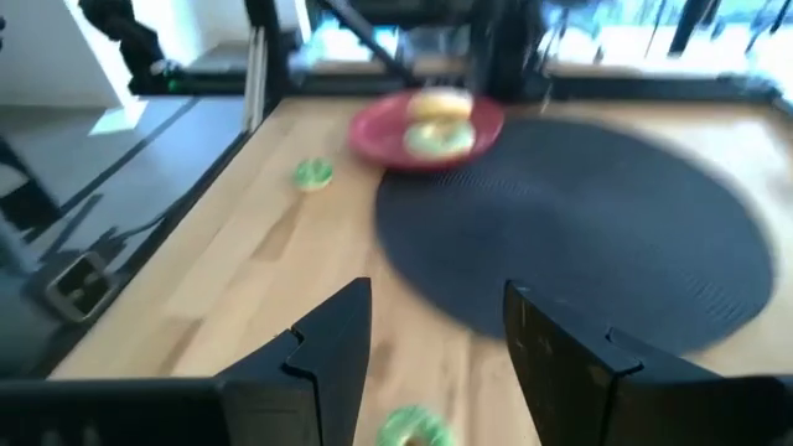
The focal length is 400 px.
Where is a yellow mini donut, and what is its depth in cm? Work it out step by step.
Location: (439, 103)
Endpoints: (407, 104), (472, 102)
Apparent span = sqrt((472 - 407)^2 + (104 - 102)^2) = 65 px
Actual span: about 8.1 cm
Depth = focal length * actual span / apparent span = 400 * 8.1 / 65 = 49.8 cm
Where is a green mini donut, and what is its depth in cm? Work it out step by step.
Location: (414, 428)
Endpoints: (383, 426), (445, 426)
Apparent span = 445 - 383 = 62 px
Actual span: about 4.0 cm
Depth = focal length * actual span / apparent span = 400 * 4.0 / 62 = 25.8 cm
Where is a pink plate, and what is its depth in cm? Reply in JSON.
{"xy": [378, 125], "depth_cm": 54.5}
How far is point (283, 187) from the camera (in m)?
0.470
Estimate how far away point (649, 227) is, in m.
0.391
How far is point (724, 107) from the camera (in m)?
0.552
